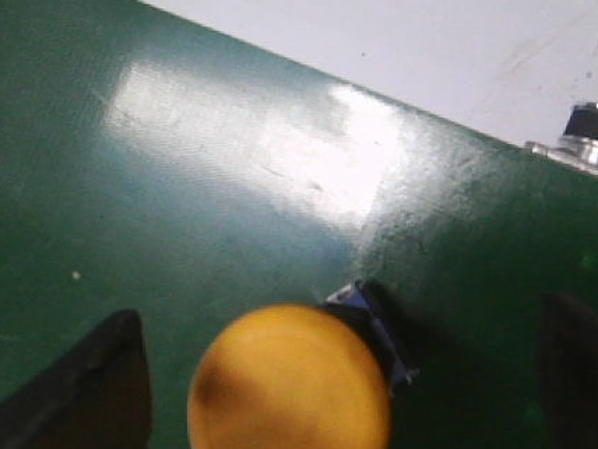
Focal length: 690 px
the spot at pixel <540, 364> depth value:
4.6 in.
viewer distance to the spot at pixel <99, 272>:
8.6 in.
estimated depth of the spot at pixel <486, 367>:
7.7 in.
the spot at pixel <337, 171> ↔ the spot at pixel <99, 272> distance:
3.1 in.
